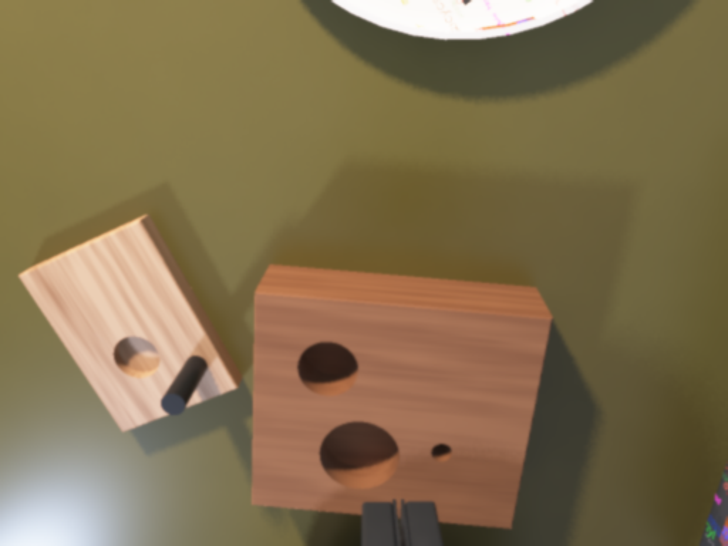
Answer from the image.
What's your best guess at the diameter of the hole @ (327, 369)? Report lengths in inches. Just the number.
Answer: 0.8
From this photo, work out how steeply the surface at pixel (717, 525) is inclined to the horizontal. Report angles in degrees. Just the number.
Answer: 90
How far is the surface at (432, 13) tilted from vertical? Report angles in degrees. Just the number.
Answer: 63
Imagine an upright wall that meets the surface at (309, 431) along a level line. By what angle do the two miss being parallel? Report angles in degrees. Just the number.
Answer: 90
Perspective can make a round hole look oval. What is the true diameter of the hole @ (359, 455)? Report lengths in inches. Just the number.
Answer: 1.1
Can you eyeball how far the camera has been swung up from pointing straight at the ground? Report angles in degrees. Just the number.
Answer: 21
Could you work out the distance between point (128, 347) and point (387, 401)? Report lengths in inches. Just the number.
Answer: 4.0
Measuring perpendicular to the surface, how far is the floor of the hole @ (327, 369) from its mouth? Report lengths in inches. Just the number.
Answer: 0.6
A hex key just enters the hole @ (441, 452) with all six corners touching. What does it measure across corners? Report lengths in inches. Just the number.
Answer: 0.3
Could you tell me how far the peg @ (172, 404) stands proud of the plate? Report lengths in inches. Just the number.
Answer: 1.1
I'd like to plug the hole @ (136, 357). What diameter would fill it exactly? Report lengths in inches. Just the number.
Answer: 0.7
